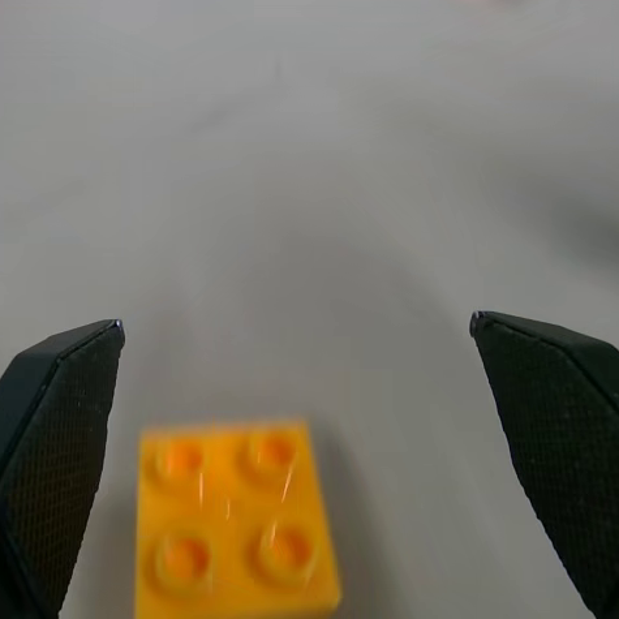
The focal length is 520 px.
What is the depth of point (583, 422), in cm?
6.8
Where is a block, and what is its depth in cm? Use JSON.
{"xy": [235, 521], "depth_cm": 10.0}
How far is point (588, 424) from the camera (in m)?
0.067
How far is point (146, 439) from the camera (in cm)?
11.1
